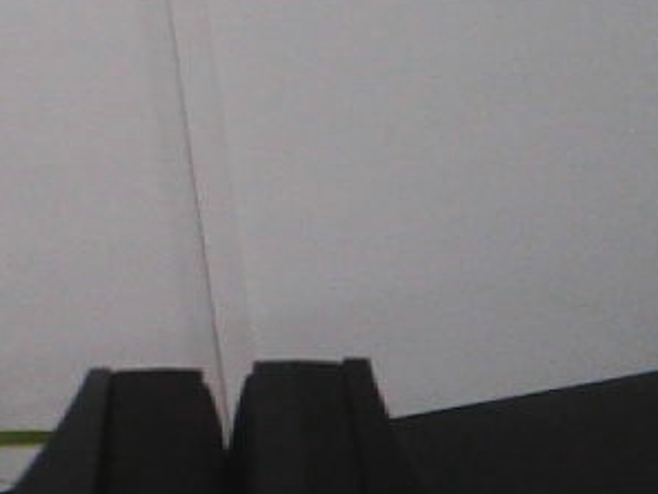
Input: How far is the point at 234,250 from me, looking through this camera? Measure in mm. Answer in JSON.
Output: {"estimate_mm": 820}
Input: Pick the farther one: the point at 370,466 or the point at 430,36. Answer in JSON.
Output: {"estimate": "point at 430,36"}
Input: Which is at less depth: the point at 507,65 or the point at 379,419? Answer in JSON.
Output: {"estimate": "point at 379,419"}
